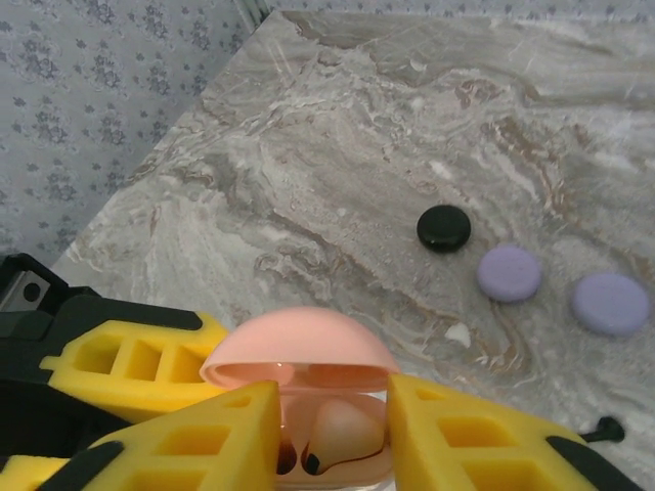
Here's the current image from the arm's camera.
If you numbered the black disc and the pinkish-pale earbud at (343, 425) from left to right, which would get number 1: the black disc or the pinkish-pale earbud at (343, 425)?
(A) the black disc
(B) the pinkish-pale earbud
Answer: B
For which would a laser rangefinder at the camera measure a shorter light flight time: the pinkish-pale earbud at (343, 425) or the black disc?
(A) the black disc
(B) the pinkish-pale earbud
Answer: B
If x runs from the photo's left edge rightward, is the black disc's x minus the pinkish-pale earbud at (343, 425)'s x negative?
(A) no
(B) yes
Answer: A
